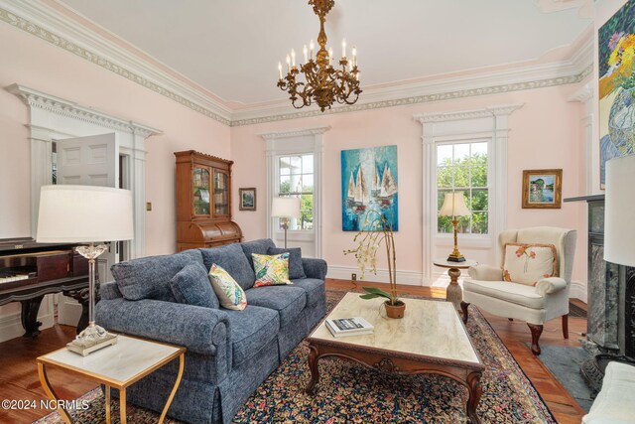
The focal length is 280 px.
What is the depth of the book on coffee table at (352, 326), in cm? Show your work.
Edge pixels: (327, 328), (373, 326)
Physical span: about 29.9 cm
Span in the image = sqrt((373 - 327)^2 + (328 - 326)^2) = 46 px
Distance = focal length * physical span / span in the image = 280 * 29.9 / 46 = 182.0 cm
